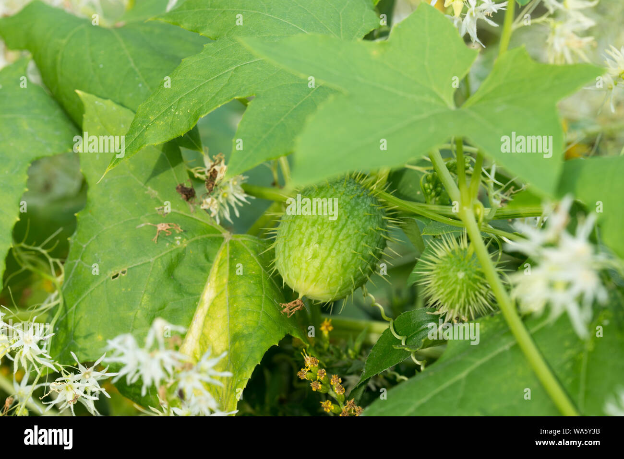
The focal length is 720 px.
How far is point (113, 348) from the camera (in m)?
0.290
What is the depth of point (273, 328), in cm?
28.6
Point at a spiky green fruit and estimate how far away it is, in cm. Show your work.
Location: (330, 240)
Edge pixels: (300, 296), (362, 185)
Size in the image = sqrt((362 - 300)^2 + (296 - 185)^2) = 127 px
Actual size ≈ 4.9 cm
Depth = focal length * actual size / size in the image = 720 * 4.9 / 127 = 27.8 cm
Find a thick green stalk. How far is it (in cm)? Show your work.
Location: (504, 297)
Edge pixels: (433, 153), (564, 415)
Size in the image = sqrt((564 - 433)^2 + (415 - 153)^2) = 293 px
Actual size ≈ 8.9 cm
Depth = focal length * actual size / size in the image = 720 * 8.9 / 293 = 21.9 cm
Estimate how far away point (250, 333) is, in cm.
28.4
